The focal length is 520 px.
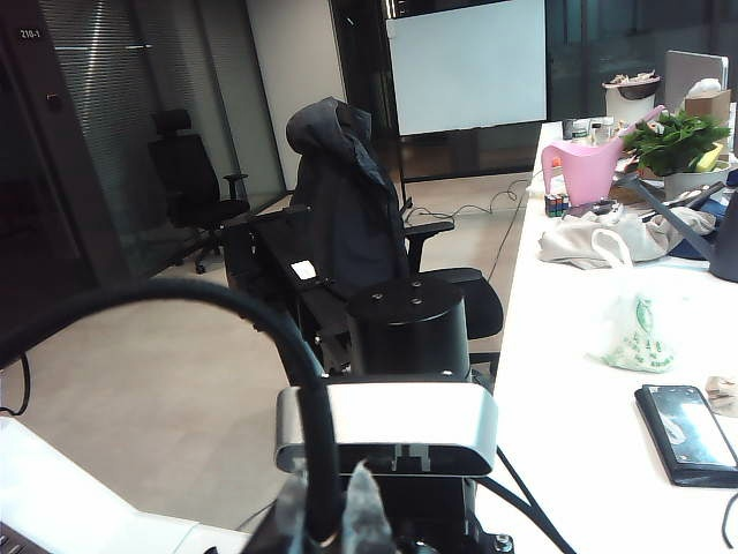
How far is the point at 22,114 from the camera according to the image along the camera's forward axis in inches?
127.83

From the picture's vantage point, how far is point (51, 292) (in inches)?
137.39

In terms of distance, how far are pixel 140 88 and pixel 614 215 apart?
3.872m

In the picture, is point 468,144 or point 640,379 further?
point 468,144

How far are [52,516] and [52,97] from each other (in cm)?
352.0

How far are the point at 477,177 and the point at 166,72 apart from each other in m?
2.955

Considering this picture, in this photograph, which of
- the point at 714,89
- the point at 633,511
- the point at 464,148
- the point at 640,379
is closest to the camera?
the point at 633,511

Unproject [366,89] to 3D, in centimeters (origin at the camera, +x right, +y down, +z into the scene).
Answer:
(-9.0, -174.3, 493.0)

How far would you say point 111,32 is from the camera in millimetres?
3789

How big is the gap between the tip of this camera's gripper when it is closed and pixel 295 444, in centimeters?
7.5

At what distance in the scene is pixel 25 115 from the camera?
325.9cm

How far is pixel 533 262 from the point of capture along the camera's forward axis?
1266 millimetres

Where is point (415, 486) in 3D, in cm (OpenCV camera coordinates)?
(1.6, 8.5, 21.1)

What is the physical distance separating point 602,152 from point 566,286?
53.1cm

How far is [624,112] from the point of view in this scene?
2.473m

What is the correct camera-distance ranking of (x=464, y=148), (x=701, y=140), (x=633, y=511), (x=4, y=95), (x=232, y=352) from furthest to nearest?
(x=464, y=148)
(x=4, y=95)
(x=232, y=352)
(x=701, y=140)
(x=633, y=511)

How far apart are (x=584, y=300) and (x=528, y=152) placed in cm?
403.9

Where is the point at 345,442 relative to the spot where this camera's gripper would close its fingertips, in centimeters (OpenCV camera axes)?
(-0.1, 1.6, 7.2)

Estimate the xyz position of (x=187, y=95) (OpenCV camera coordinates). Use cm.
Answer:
(-160.3, -153.3, 448.6)

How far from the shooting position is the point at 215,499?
72.06 inches

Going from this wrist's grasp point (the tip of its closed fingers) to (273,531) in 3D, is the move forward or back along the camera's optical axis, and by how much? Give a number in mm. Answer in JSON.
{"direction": "back", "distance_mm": 18}

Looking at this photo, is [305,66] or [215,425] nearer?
[215,425]

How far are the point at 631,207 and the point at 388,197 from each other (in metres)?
0.674

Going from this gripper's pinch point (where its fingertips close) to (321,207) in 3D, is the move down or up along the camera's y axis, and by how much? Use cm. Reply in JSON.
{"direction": "up", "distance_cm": 24.6}

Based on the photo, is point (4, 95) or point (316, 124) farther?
point (4, 95)

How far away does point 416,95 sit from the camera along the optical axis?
3.973 metres

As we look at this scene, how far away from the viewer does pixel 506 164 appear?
4.898 meters
